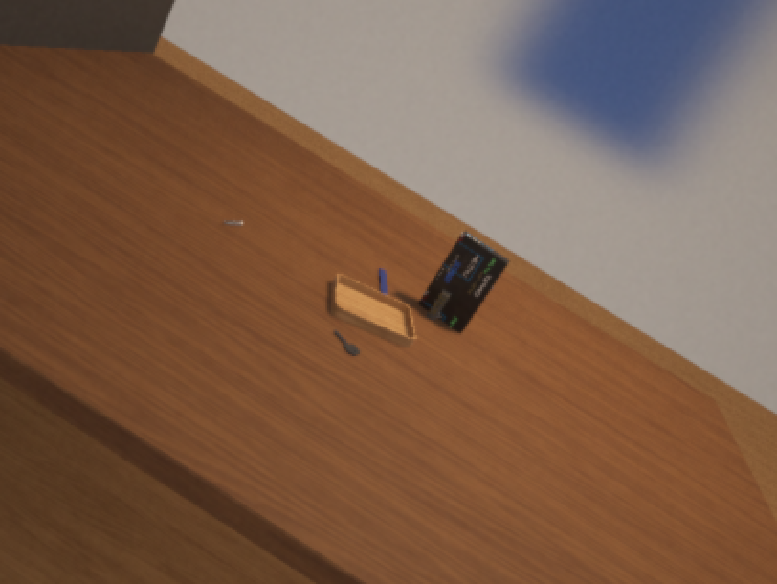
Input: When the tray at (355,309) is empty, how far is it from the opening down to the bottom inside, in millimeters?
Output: 14 mm.
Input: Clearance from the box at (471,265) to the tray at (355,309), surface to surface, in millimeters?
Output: 69 mm.
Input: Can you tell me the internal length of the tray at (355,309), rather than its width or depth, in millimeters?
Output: 127 mm.
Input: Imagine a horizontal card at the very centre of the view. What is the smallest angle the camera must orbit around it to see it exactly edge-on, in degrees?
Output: 22°.
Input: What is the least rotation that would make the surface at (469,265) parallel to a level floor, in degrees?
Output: 90°.
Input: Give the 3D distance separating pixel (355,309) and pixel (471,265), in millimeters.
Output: 220 mm.
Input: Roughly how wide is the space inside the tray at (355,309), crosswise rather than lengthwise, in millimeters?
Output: 104 mm.
